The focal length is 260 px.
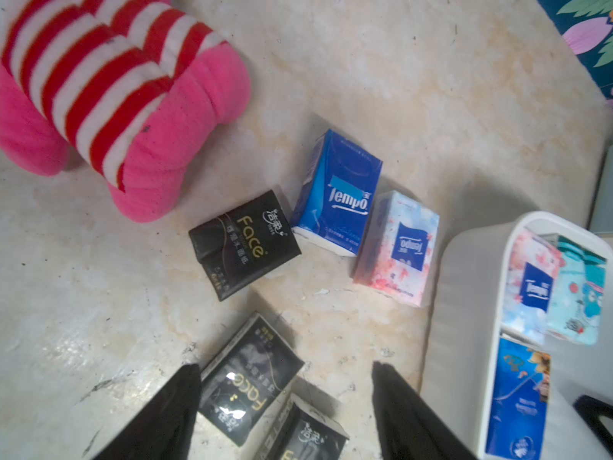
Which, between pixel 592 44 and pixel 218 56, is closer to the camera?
pixel 218 56

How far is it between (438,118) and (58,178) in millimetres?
317

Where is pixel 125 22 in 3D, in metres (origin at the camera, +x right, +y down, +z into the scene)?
(-0.075, -0.080, 0.101)

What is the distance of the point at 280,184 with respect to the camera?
0.201 m

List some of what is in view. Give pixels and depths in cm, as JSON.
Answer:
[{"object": "dark blue packet", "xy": [336, 190], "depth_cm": 18.5}]

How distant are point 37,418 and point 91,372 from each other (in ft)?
0.108

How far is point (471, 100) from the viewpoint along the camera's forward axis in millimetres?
288

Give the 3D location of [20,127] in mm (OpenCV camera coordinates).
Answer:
(-131, -44, 109)

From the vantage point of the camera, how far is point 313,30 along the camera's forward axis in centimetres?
22.0

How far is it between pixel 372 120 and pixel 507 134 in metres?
0.183

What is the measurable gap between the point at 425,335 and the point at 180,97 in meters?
0.260

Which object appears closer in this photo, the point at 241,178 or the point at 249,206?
the point at 249,206

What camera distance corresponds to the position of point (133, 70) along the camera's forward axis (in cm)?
10.0

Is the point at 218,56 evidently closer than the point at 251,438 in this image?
Yes

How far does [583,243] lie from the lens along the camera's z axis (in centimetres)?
23.4

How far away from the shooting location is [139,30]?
0.103 m

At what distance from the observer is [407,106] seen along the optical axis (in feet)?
0.832

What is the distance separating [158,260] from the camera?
16.5 cm
